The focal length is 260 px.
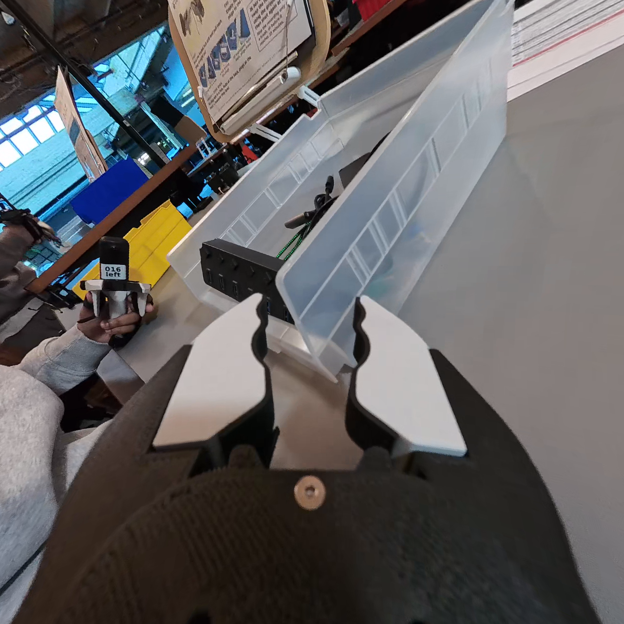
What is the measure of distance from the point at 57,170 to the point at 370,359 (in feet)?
23.40

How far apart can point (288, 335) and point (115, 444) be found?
0.11m

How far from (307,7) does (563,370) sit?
49.8cm

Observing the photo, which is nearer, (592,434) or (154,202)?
(592,434)

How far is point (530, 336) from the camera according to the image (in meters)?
0.14

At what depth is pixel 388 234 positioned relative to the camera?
158mm

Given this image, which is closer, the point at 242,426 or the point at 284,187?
the point at 242,426

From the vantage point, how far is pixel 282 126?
6.896ft

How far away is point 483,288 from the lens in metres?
0.17

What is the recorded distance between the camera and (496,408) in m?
0.13

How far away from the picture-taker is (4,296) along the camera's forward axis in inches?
37.64

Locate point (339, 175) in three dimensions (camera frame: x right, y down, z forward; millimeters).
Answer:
(37, -187, 357)

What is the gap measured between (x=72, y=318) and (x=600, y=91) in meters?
1.20

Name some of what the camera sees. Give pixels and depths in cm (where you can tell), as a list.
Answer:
- black USB hub [236,273]: 20.5 cm
- grey worktable [540,270]: 15.4 cm
- illustrated instruction sheet [250,50]: 41.6 cm
- clear bin [388,263]
- blue container [111,189]: 97.4 cm

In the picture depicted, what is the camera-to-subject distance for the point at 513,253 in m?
0.17

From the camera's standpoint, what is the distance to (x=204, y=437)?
0.06m

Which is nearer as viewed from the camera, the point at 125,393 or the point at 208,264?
the point at 208,264

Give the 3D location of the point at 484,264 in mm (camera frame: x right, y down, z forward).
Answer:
(116, -32, 176)
